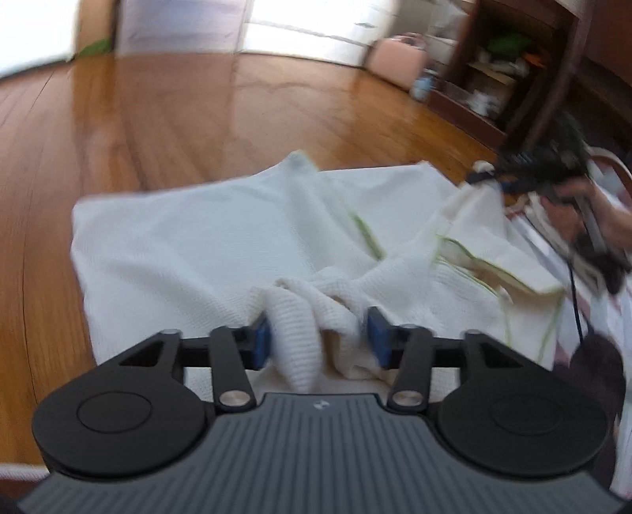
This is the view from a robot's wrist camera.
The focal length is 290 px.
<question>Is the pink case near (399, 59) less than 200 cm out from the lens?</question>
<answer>yes</answer>
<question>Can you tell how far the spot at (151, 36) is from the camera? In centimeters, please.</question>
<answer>61.2 cm</answer>
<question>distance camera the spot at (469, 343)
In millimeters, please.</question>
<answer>86 mm</answer>
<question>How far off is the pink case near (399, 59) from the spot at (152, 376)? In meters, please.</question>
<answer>1.492 m</answer>
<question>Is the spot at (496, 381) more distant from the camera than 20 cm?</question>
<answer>no</answer>
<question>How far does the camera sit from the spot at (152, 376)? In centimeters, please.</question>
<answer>6.4 cm</answer>
